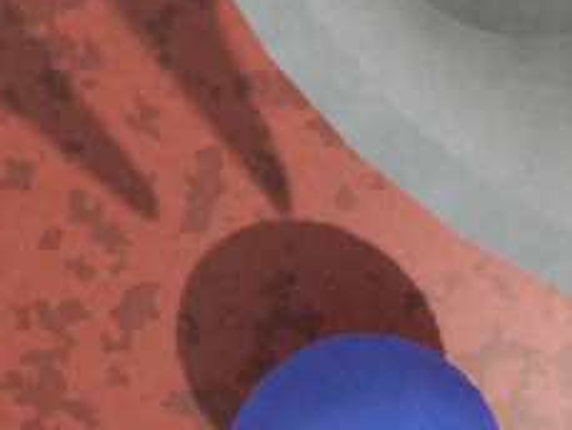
**Question:** How far apart are the surface at (91, 378) and the surface at (373, 418) in real space, point to point in cm?
**Answer:** 5.5

**Question:** What's the distance from my viewpoint to the surface at (373, 418) in cm?
**Answer:** 10.7

**Question:** Of the surface at (433, 426) and the surface at (563, 96), which one is farther from the camera?
**Answer:** surface at (433, 426)

